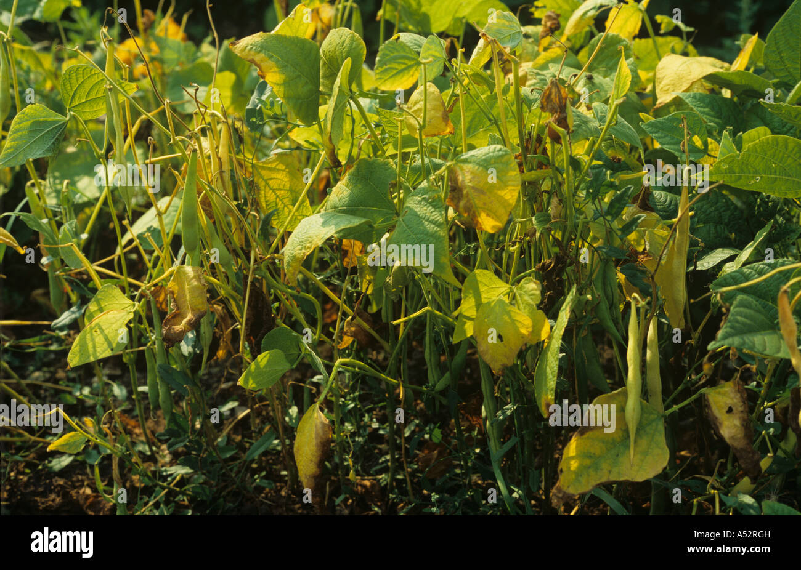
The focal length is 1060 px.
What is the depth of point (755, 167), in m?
0.821
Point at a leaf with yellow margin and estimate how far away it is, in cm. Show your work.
Position in the image: (500, 333)
Edges: (498, 373), (502, 298)
Apparent size = √((502 − 498)² + (373 − 298)²) = 75 px
True size ≈ 5.7 cm
Distance = focal length × true size ÷ apparent size = 1060 × 5.7 ÷ 75 = 80.6 cm
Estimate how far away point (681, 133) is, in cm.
92.2
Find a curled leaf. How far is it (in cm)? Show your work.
Position in the image: (184, 303)
Edges: (168, 348), (194, 266)
Apparent size = √((194 − 168)² + (348 − 266)²) = 86 px
True size ≈ 6.9 cm
Distance = focal length × true size ÷ apparent size = 1060 × 6.9 ÷ 86 = 85.0 cm
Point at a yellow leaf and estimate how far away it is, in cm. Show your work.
Position in the image: (612, 448)
Edges: (552, 495), (661, 417)
Apparent size = √((661 − 552)² + (495 − 417)²) = 134 px
True size ≈ 10.2 cm
Distance = focal length × true size ÷ apparent size = 1060 × 10.2 ÷ 134 = 80.7 cm
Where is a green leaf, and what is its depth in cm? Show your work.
Position in the image: (552, 359)
Edges: (542, 416), (574, 285)
Apparent size = √((574 − 542)² + (416 − 285)²) = 135 px
True size ≈ 10.2 cm
Distance = focal length × true size ÷ apparent size = 1060 × 10.2 ÷ 135 = 80.1 cm
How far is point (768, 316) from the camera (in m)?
0.789
